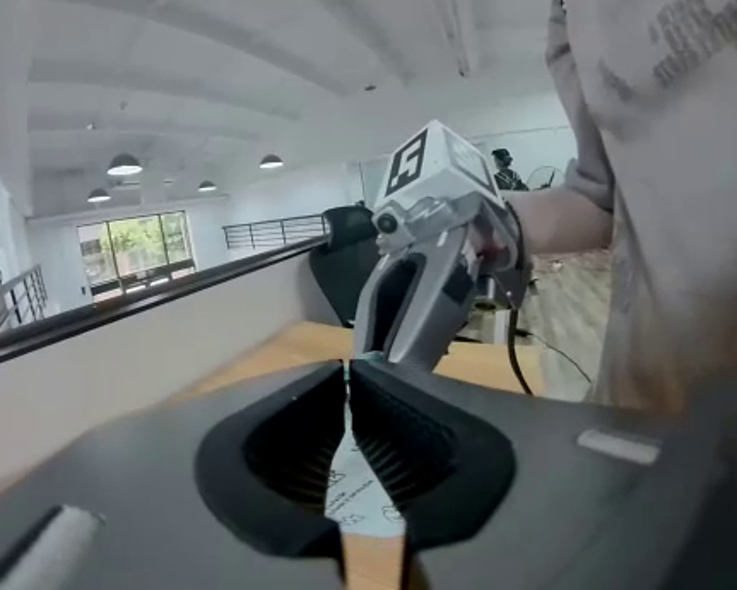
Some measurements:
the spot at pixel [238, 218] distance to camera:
5.94 meters
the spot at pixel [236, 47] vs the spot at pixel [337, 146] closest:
the spot at pixel [236, 47]
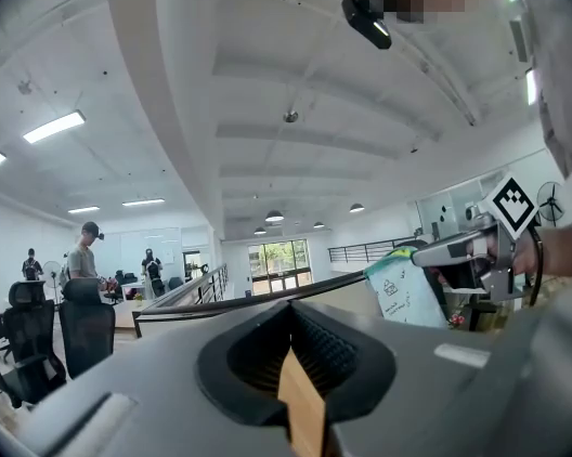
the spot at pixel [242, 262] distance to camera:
6.68 meters
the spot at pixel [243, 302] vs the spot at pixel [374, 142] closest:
the spot at pixel [243, 302]
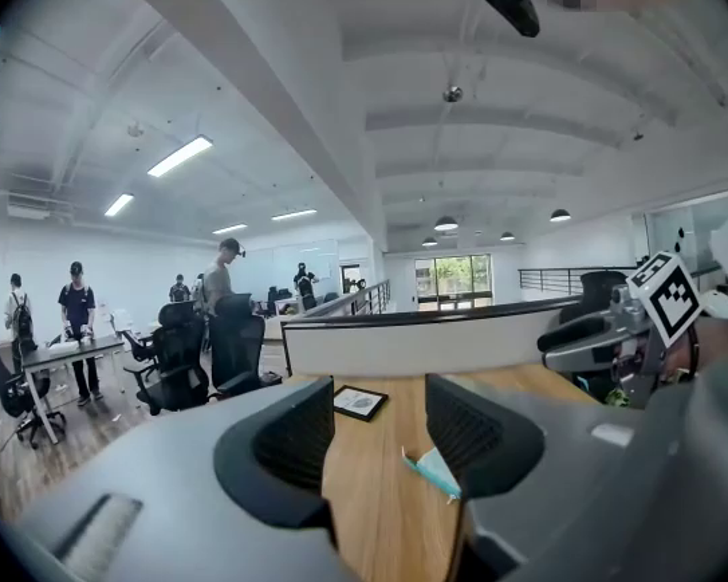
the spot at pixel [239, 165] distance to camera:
3.20 meters
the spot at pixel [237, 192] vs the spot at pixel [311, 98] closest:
the spot at pixel [311, 98]
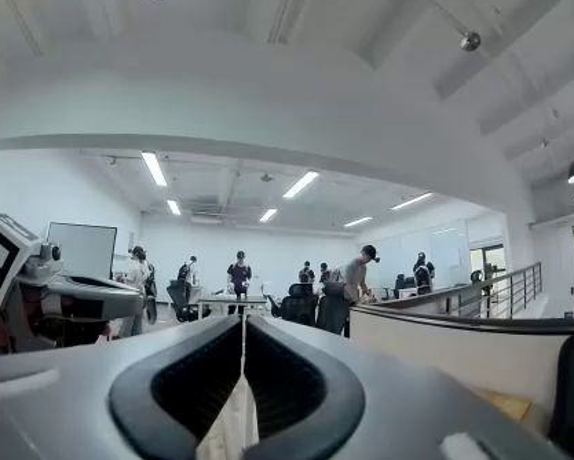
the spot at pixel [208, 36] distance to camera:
1.41 meters
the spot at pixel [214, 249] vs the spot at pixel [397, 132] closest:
the spot at pixel [397, 132]
